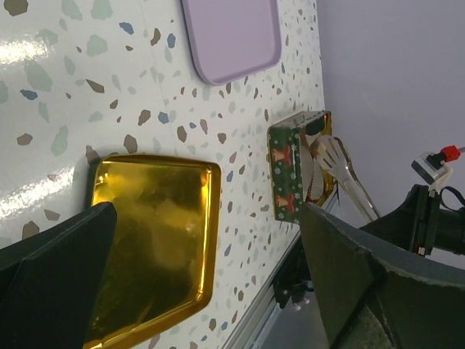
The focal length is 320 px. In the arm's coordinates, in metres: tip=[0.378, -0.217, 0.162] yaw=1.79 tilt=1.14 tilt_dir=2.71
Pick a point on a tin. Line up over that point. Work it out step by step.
Tin: at (287, 165)
Where the gripper would land: (49, 183)
Offset right in the picture ≈ 0.360 m
Offset up in the picture ≈ -0.003 m
Picture right, in the arm's axes = (cos(yaw), sin(yaw)) = (cos(1.79), sin(1.79)) = (-0.217, 0.976)
Picture up, in the arm's axes = (-sin(yaw), cos(yaw)) = (-0.976, -0.217)
Move = offset right × picture right + offset up × picture up = 0.360 × (-0.217, 0.976) + (-0.003) × (-0.976, -0.217) = (-0.075, 0.352) m
New position = tip + move = (0.378, -0.217) + (-0.075, 0.352) = (0.303, 0.135) m
Length of the move = √((-0.075)² + 0.352²) = 0.360 m
Lined up already (within 0.02 m)? 0.360 ≥ 0.02, so no
